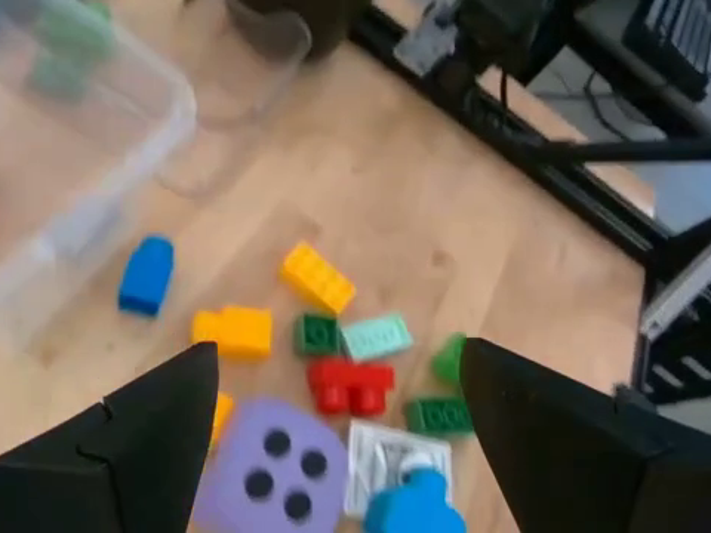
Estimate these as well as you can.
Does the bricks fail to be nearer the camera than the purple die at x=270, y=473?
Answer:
yes
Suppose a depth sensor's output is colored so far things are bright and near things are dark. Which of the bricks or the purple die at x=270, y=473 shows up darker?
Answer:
the purple die
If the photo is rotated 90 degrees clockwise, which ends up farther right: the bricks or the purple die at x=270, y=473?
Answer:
the bricks
